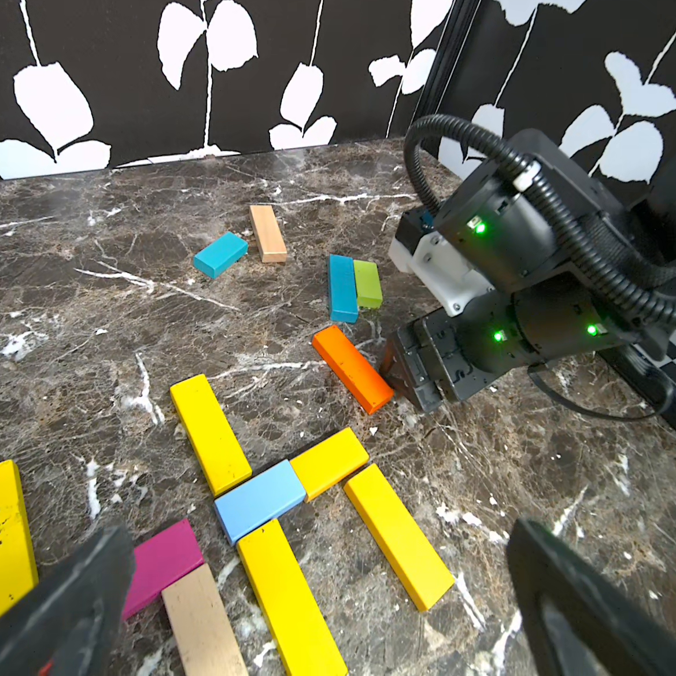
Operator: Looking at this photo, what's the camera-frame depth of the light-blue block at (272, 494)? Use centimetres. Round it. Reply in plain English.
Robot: The z-distance from the camera to the light-blue block at (272, 494) is 28 centimetres.
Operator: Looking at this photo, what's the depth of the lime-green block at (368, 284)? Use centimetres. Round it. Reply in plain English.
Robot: The z-distance from the camera to the lime-green block at (368, 284) is 46 centimetres.
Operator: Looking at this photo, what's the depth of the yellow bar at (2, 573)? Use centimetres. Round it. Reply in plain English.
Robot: The z-distance from the camera to the yellow bar at (2, 573) is 22 centimetres.
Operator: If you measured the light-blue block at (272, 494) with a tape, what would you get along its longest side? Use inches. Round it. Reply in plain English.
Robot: The overall length of the light-blue block at (272, 494) works out to 2 inches.
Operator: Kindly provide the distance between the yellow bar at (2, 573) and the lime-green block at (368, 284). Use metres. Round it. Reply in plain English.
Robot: The yellow bar at (2, 573) and the lime-green block at (368, 284) are 0.38 metres apart.
